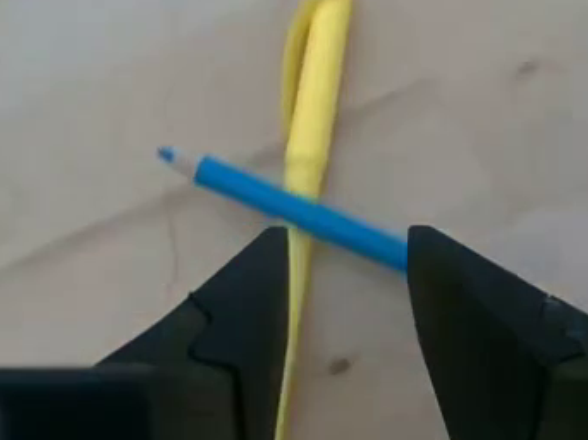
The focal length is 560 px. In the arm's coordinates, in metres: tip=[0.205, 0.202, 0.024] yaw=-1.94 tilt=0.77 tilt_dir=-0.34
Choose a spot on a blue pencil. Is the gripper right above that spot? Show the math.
Blue pencil: at (329, 224)
Where the gripper would land: (346, 290)
Gap right in the image ≈ -0.004 m
Gap up in the image ≈ 0.014 m
Image right, in the arm's axes = (cos(yaw), sin(yaw)) = (cos(-1.94), sin(-1.94)) = (-0.361, -0.933)
Image up, in the arm's axes = (-sin(yaw), cos(yaw)) = (0.933, -0.361)
Move = gap right × image right + gap up × image up = -0.004 × (-0.361, -0.933) + 0.014 × (0.933, -0.361) = (0.015, -0.001) m
Goal = tip + move = (0.205, 0.202) + (0.015, -0.001) = (0.220, 0.201) m
Length of the move = √(0.015² + (-0.001)²) = 0.015 m
Lined up (within 0.02 m)? 0.015 < 0.02, so yes
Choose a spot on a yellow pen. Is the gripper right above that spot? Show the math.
Yellow pen: at (322, 21)
Where the gripper would land: (346, 290)
Gap right in the image ≈ -0.005 m
Gap up in the image ≈ 0.080 m
Image right, in the arm's axes = (cos(yaw), sin(yaw)) = (cos(-1.94), sin(-1.94)) = (-0.361, -0.933)
Image up, in the arm's axes = (-sin(yaw), cos(yaw)) = (0.933, -0.361)
Move = gap right × image right + gap up × image up = -0.005 × (-0.361, -0.933) + 0.080 × (0.933, -0.361) = (0.076, -0.024) m
Goal = tip + move = (0.205, 0.202) + (0.076, -0.024) = (0.281, 0.178) m
Length of the move = √(0.076² + (-0.024)²) = 0.080 m
Lined up (within 0.02 m)? 0.080 ≥ 0.02, so no
